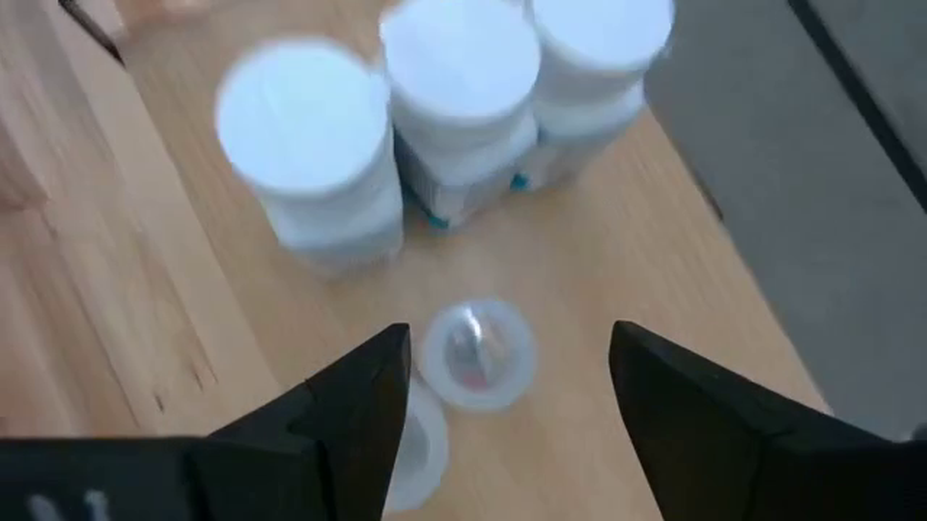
**Question:** If this photo were flipped top-to-bottom, would the small bottle at (603, 36) be to the right or left of the white bottle at (304, 129)?
**Answer:** Right.

**Question:** If the gripper shifted slightly left, as seen from its camera, would its distance to the white bottle at (304, 129) become smaller or larger?
**Answer:** Smaller.

**Question:** Would the small bottle at (603, 36) be cut away before the middle if you cropped the photo bit by bit from its right side?
**Answer:** Yes.

